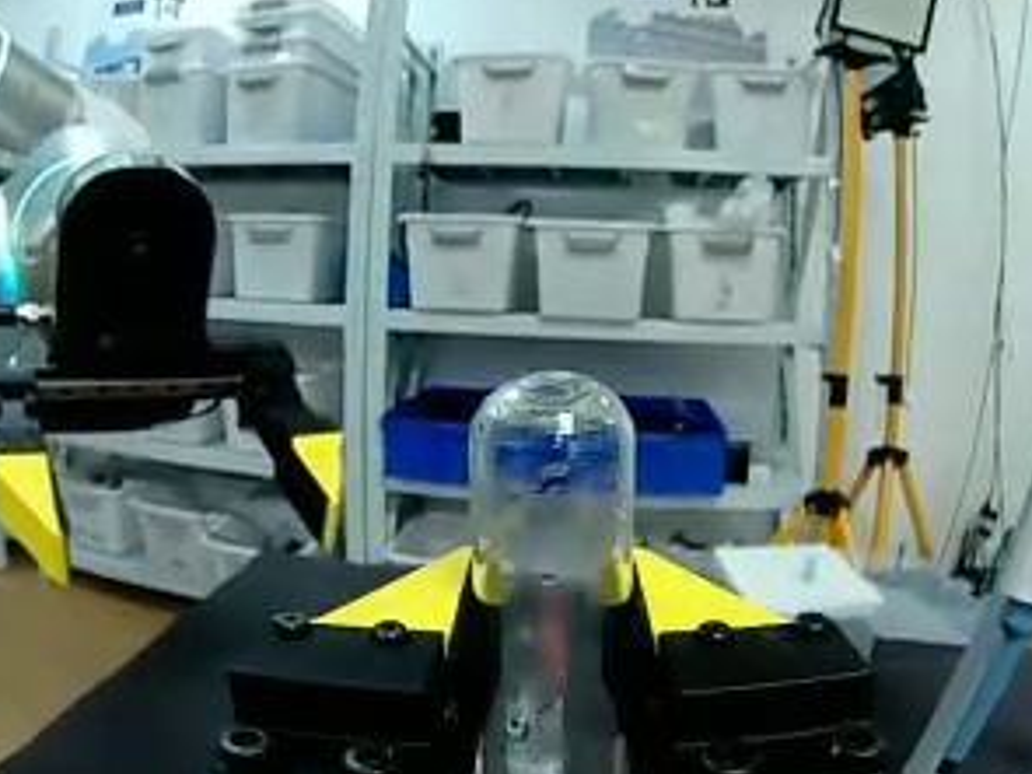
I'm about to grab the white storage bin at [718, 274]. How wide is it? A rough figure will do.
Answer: 26 cm
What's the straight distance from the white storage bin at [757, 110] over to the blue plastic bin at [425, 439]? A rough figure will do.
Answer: 117 cm
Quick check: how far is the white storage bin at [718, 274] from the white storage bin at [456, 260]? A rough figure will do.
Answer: 63 cm
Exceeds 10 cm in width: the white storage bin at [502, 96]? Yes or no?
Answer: yes
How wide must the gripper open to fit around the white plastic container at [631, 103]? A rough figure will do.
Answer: 27 cm
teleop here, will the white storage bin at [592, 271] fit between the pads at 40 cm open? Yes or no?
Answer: yes
